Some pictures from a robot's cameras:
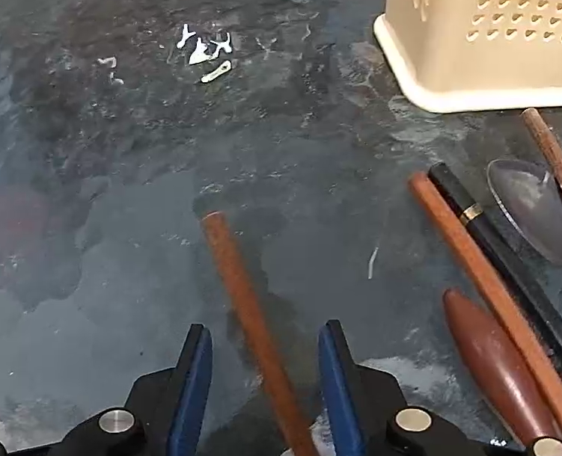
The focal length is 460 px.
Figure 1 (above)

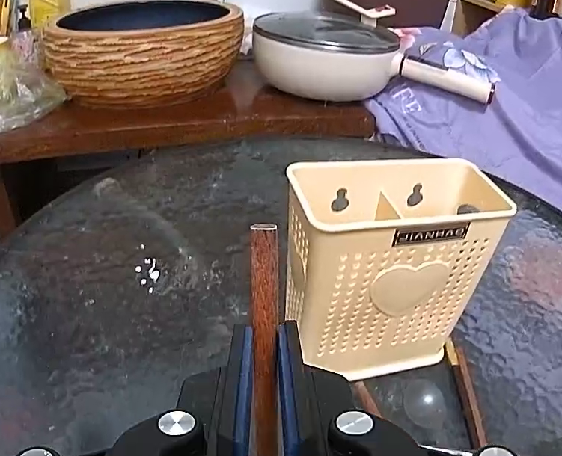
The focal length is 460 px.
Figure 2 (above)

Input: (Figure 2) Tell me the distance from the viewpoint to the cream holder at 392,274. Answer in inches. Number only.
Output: 10.8
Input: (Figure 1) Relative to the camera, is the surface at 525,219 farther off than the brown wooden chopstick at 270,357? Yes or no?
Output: yes
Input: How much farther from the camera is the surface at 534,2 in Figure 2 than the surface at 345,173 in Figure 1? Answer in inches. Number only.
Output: 30.6
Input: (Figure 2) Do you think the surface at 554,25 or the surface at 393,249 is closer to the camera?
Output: surface at 393,249
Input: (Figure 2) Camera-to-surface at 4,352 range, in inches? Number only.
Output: 12.9
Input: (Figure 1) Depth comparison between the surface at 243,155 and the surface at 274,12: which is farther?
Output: surface at 274,12
